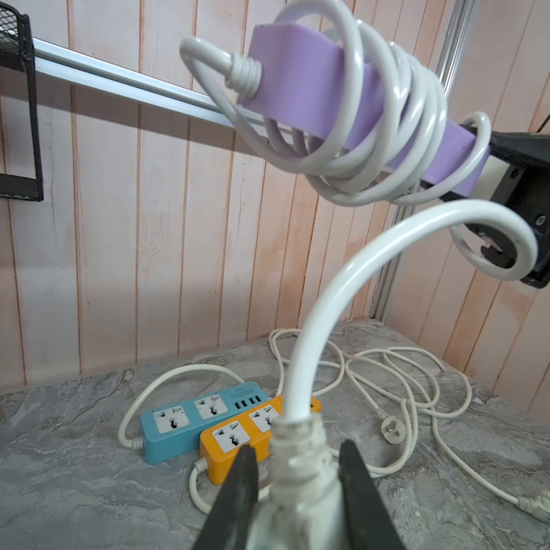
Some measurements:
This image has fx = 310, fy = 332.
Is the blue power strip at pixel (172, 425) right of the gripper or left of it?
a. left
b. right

a

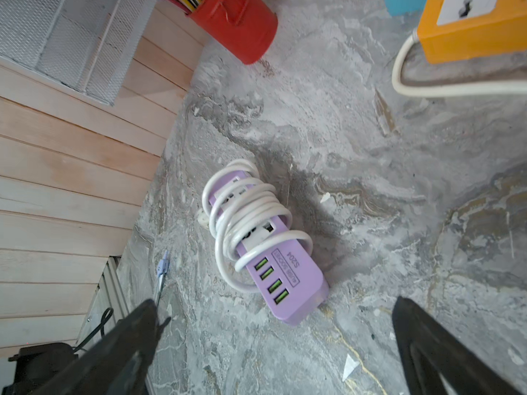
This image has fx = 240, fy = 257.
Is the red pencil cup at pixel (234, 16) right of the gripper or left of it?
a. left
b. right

a

